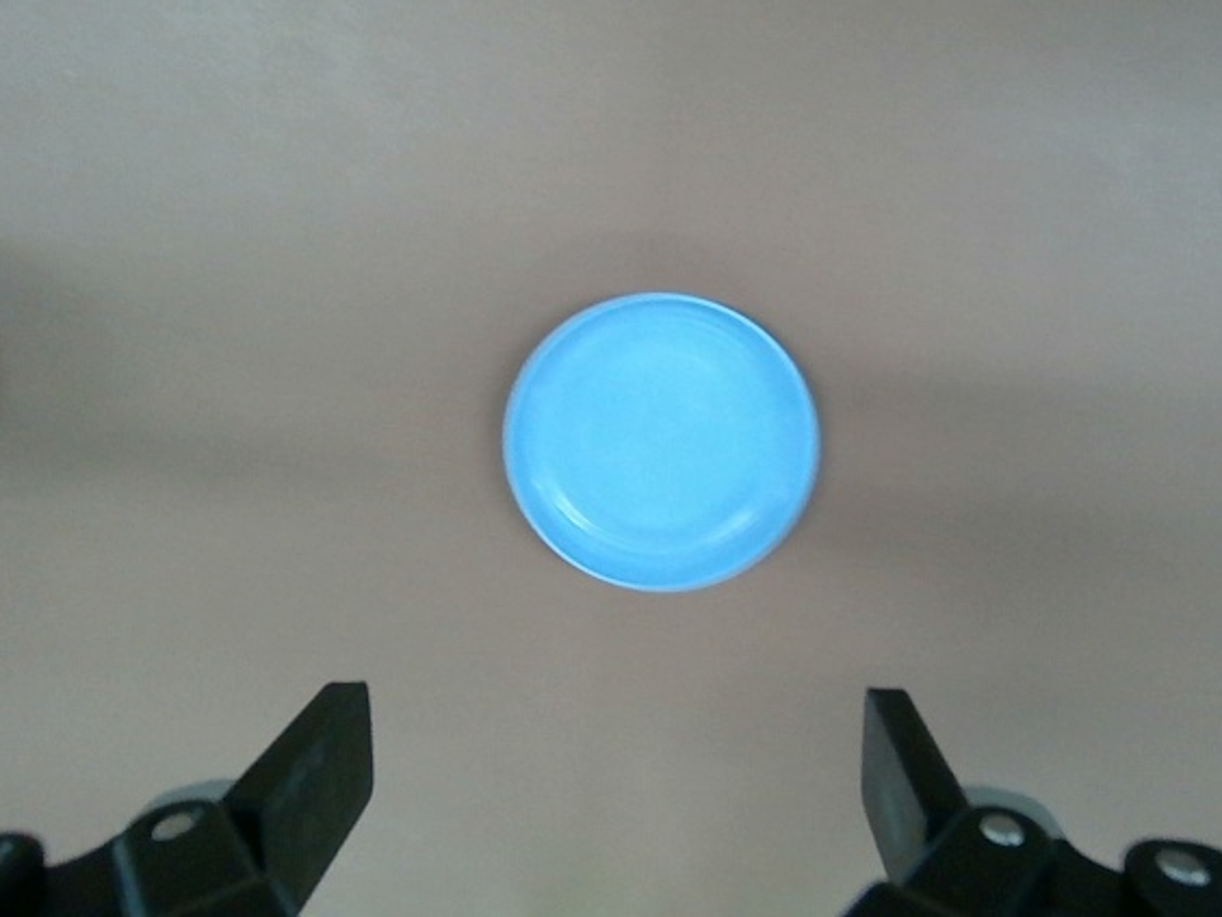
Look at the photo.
Q1. Would the plate at 659,428 go between two walls 10 inches apart?
A1. yes

Q2. For this image, determine the depth of the plate at 659,428. No need to be exact.
A2. 22 inches

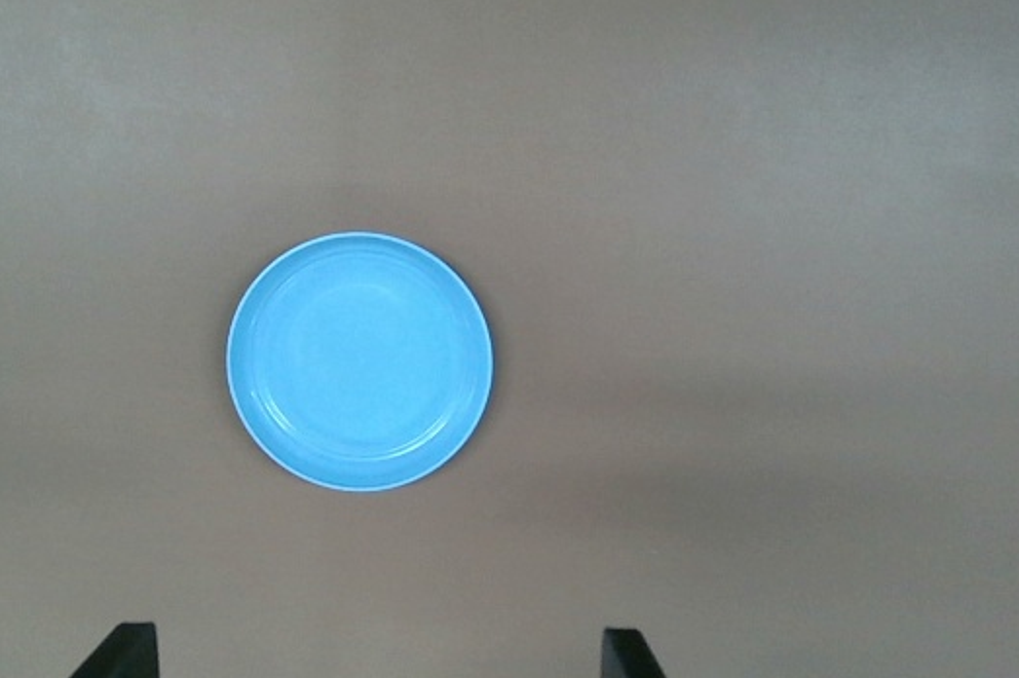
Q3. For this image, determine the depth of the plate at 361,347. No need to be exact.
A3. 23 inches

